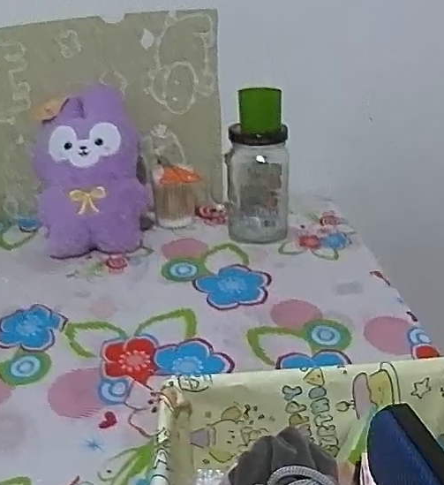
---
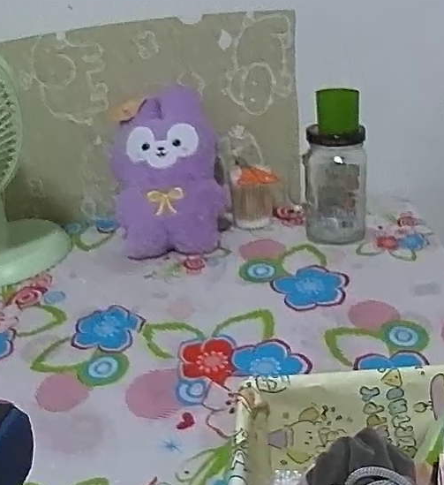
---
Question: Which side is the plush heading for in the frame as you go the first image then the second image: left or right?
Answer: Right.

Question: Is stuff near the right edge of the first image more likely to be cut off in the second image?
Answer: Yes.

